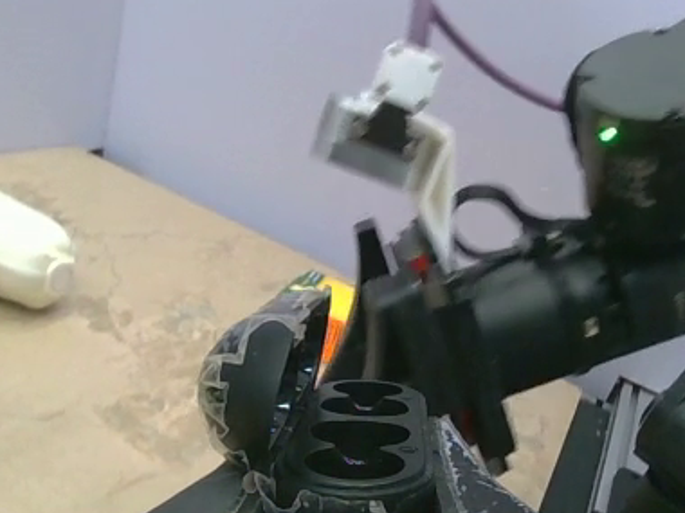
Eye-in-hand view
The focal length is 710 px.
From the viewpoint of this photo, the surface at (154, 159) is 96.5 centimeters away.
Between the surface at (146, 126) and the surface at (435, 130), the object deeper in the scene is the surface at (146, 126).
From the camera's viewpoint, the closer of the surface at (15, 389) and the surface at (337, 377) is the surface at (337, 377).
